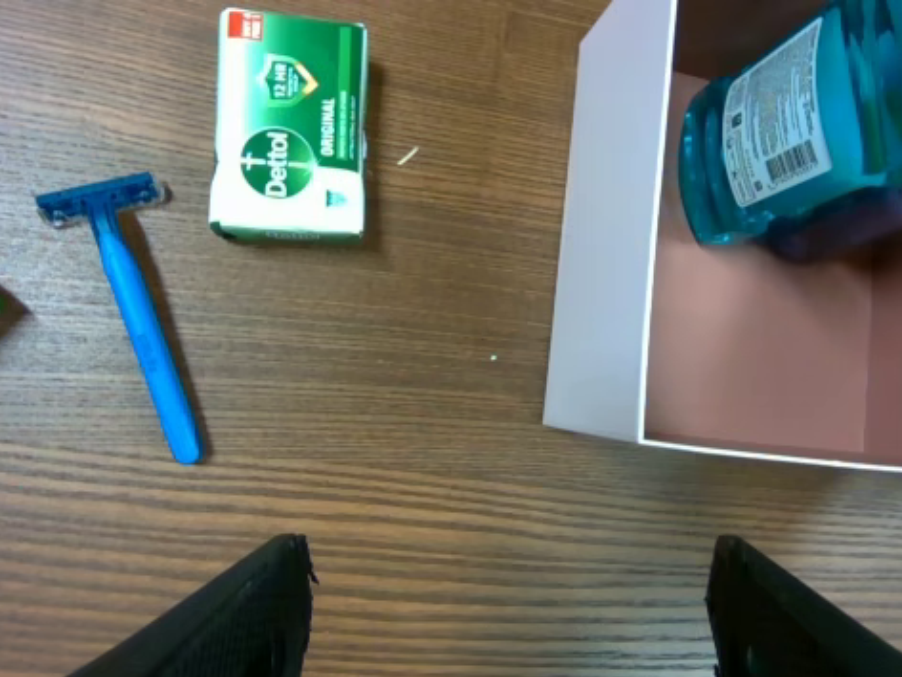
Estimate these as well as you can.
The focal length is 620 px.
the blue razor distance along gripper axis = 16.1cm
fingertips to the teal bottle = 20.6cm
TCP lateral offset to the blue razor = 15.7cm left
